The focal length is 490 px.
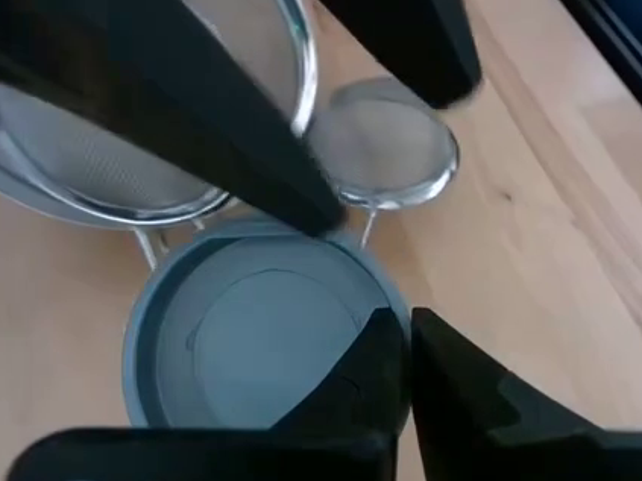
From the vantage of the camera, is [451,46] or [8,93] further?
[8,93]

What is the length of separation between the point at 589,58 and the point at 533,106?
0.07m

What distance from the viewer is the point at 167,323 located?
12.0 centimetres

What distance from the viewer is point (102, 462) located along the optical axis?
0.120 feet

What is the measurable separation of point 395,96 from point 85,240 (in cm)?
17.5

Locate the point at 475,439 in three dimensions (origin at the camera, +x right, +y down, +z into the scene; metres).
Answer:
(0.019, 0.025, 0.060)

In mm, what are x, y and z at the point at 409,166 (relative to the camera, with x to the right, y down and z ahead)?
(43, -36, 238)

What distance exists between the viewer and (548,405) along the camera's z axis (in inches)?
2.45

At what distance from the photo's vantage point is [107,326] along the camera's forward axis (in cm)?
23.7

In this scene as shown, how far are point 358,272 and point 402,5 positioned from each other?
57 mm

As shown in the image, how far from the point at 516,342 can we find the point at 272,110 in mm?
208

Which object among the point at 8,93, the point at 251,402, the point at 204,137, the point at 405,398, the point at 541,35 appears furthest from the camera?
the point at 541,35

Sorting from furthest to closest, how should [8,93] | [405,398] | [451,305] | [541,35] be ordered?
1. [541,35]
2. [451,305]
3. [8,93]
4. [405,398]

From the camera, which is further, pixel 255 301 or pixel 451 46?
pixel 255 301

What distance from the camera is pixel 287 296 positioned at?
11.8 cm

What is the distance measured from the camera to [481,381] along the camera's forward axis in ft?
0.23

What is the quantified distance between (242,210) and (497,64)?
20.1 centimetres

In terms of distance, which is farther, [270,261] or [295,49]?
[295,49]

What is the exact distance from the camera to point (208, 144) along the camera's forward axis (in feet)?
0.21

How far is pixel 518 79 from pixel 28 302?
0.31m

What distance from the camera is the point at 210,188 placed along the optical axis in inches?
9.38

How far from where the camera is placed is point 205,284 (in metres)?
0.12

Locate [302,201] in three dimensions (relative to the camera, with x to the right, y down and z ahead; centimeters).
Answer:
(-0.2, -0.6, 6.9)
